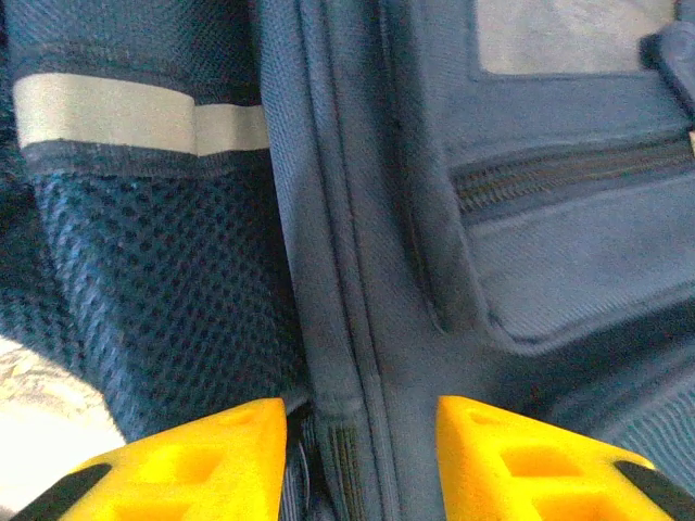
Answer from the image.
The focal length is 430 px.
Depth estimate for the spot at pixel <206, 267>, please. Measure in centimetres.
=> About 9.3 centimetres
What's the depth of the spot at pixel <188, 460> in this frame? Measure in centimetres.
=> About 7.2 centimetres
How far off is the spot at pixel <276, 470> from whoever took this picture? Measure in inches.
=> About 3.3 inches
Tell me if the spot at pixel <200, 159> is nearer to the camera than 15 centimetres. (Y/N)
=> Y
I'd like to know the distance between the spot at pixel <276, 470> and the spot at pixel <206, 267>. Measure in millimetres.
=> About 45 millimetres
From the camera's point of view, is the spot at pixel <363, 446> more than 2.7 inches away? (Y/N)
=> Y
